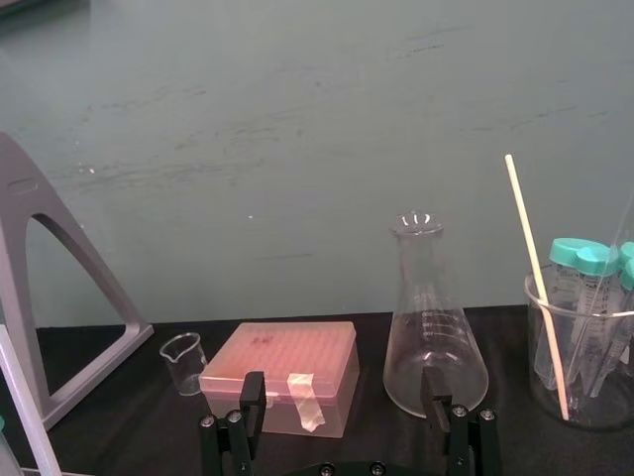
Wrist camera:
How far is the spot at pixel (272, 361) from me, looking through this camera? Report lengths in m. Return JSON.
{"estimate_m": 0.319}
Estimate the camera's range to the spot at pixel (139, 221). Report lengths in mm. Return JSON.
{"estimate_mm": 800}
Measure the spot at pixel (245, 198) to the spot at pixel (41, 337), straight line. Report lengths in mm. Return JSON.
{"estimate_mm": 381}
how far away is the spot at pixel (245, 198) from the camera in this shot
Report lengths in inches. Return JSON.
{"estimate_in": 28.5}
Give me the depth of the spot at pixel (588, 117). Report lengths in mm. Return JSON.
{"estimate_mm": 544}
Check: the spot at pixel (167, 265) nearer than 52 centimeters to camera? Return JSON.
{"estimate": false}
